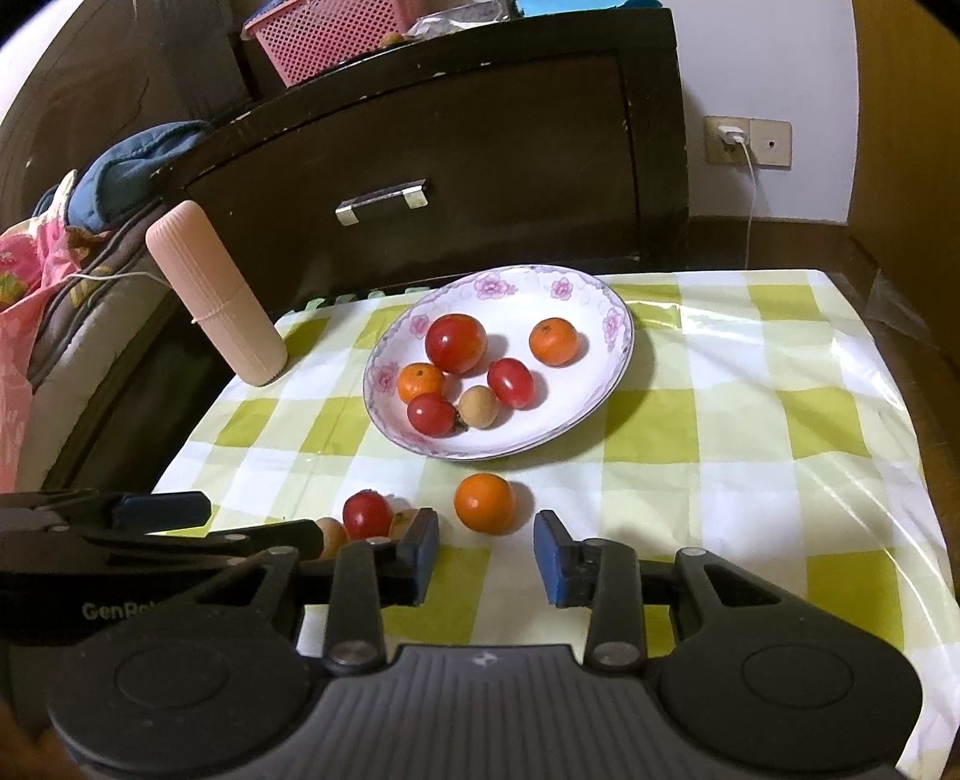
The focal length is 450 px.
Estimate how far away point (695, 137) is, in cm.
59.5
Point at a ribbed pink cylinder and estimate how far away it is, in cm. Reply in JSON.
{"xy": [185, 245], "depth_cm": 28.5}
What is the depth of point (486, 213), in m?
0.384
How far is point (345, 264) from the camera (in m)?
0.447
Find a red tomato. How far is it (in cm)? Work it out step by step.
Location: (455, 342)
Opposite edges: (436, 365), (475, 319)
Span in pixels = √((475 - 436)² + (365 - 319)²) = 60 px
Actual span ≈ 4.1 cm
Distance = focal length · actual span / span in pixels = 450 · 4.1 / 60 = 30.7 cm
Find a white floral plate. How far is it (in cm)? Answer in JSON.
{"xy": [511, 299], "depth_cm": 35.0}
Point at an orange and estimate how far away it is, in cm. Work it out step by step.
Location: (485, 497)
Opposite edges: (453, 503), (514, 503)
Span in pixels = 514 - 453 = 61 px
Actual span ≈ 3.2 cm
Distance = focal length · actual span / span in pixels = 450 · 3.2 / 61 = 23.6 cm
